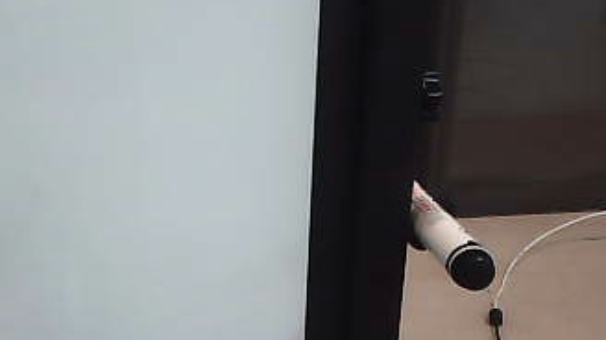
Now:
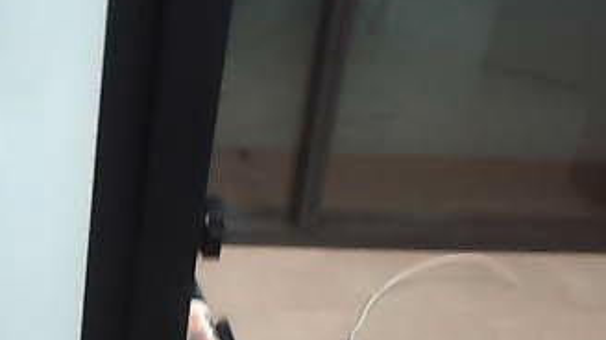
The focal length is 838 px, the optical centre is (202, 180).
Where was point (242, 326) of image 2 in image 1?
hidden
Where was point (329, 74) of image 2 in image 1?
[443, 42]
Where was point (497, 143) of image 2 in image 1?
out of view
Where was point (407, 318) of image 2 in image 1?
[550, 282]
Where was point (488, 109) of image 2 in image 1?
out of view
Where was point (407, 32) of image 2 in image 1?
out of view
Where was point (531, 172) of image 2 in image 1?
out of view
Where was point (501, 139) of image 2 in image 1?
out of view
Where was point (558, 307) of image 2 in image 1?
out of view
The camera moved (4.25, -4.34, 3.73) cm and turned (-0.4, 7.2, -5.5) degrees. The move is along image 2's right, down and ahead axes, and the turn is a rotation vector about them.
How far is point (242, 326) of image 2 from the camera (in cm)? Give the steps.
In image 1: hidden, so can't triangulate
Depth by eye ≈ 185.7 cm
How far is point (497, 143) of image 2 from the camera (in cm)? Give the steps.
In image 1: out of view, so can't triangulate
Depth by eye ≈ 219.3 cm
